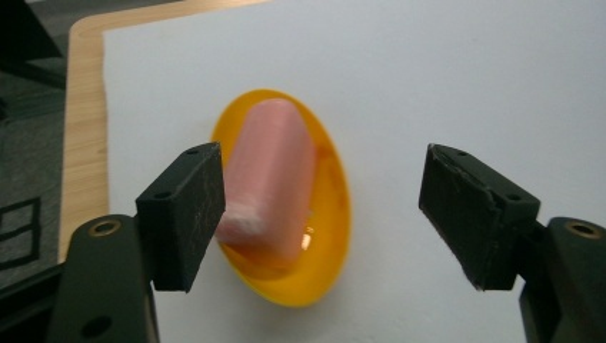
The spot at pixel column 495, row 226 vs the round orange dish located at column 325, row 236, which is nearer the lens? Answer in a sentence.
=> Comparing how far the spot at pixel column 495, row 226 and the round orange dish located at column 325, row 236 are from the camera, the nearer is the spot at pixel column 495, row 226.
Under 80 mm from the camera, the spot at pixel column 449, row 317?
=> No.
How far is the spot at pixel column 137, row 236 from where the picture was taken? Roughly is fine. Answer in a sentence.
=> Relative to the camera, the spot at pixel column 137, row 236 sits at a depth of 69 mm.
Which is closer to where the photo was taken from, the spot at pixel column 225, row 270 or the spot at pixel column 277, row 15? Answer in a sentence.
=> Between the spot at pixel column 225, row 270 and the spot at pixel column 277, row 15, the one that comes first in depth is the spot at pixel column 225, row 270.
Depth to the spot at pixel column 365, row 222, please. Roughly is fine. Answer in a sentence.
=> The distance between the lens and the spot at pixel column 365, row 222 is 210 mm.
